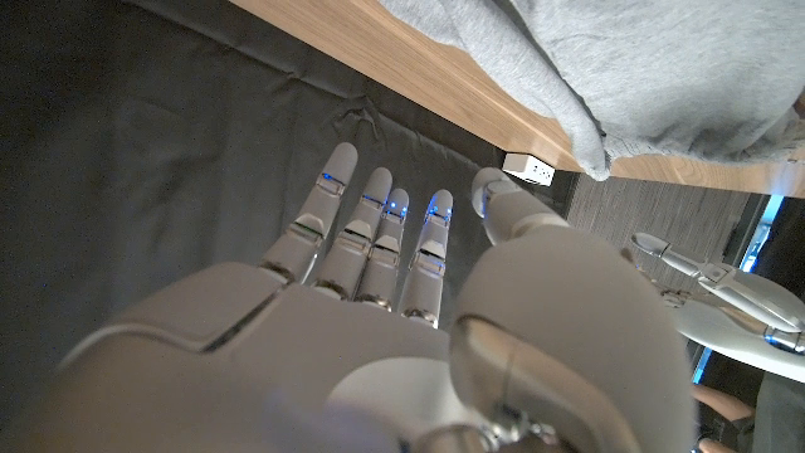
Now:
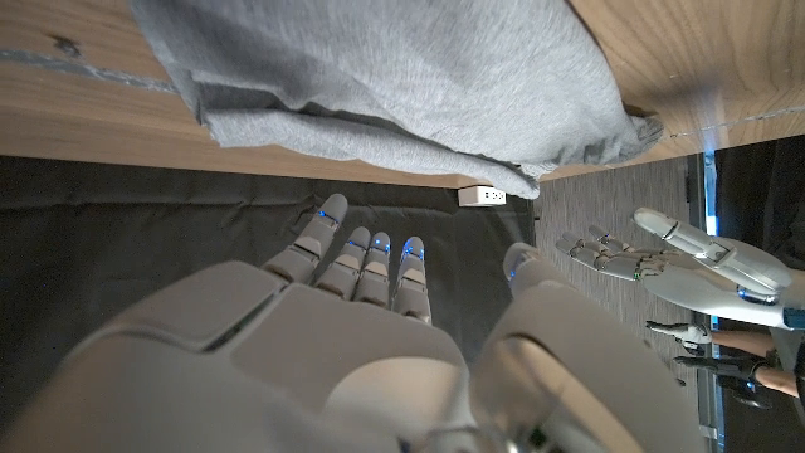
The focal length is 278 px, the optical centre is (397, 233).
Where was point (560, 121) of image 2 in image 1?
[708, 77]
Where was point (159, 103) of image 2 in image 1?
out of view
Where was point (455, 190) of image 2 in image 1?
[504, 153]
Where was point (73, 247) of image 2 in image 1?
[112, 48]
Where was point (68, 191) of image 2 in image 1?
out of view
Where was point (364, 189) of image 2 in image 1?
[416, 112]
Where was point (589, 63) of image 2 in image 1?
out of view
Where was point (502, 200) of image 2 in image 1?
[547, 180]
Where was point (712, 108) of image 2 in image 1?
out of view
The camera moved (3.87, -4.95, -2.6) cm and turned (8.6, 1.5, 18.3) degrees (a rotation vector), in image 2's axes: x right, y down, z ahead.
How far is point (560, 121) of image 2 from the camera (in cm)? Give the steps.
In image 1: (708, 77)
Lens distortion: small, but non-square pixels can throw off triangulation
Depth ≈ 27.4 cm
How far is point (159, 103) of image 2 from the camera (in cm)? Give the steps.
In image 1: out of view, so can't triangulate
Depth ≈ 22.5 cm
